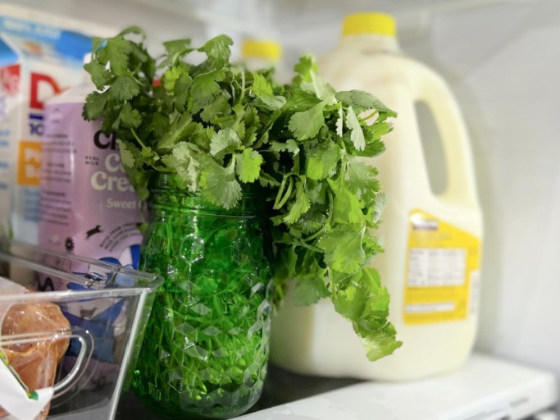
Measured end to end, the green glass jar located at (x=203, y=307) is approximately 13.0 centimetres.
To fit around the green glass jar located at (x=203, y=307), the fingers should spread 6.9 centimetres.
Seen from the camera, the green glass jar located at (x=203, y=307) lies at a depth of 50.2 centimetres.
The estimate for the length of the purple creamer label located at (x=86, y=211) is 17.2 centimetres.
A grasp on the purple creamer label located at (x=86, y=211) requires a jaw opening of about 6.9 centimetres.
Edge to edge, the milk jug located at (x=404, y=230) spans 14.9 centimetres.
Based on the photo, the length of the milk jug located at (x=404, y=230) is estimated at 25.7 centimetres.
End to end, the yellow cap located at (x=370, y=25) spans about 3.9 centimetres.
